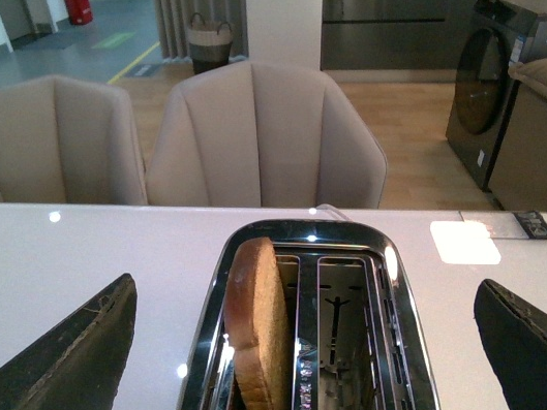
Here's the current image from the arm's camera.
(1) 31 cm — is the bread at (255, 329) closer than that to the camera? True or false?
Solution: True
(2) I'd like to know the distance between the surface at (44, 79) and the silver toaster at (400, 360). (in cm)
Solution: I get 91.0 cm.
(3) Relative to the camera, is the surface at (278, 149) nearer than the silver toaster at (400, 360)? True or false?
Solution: False
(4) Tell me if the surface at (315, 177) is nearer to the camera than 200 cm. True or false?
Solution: True
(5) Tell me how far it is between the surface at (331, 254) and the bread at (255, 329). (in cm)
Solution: The distance is about 12.1 cm.
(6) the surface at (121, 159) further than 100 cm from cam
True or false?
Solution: False
